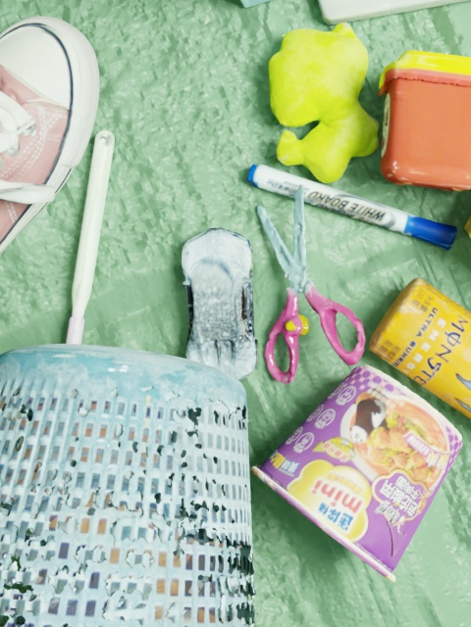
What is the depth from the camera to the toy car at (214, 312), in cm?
60.2
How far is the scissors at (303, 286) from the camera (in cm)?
58.9
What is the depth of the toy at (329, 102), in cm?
60.3
